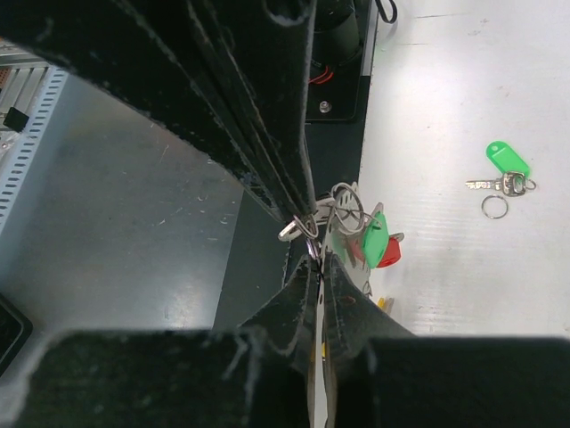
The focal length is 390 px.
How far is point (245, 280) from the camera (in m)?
0.396
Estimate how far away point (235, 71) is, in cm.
6.3
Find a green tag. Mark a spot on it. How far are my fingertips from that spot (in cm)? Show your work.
Where the fingertips would meet: pixel (322, 263), depth ≈ 14.9 cm
Green tag: pixel (504, 158), depth ≈ 37.2 cm
Ahead = object depth - fingertip depth = 37.2 - 14.9 = 22.3 cm
Right of the fingertips ≈ 17.5 cm
Down from the fingertips ≈ -7.5 cm
Distance = √(ahead² + right² + down²) = √(22.3² + 17.5² + (-7.5)²) = 29.3 cm
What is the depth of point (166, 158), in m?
0.476
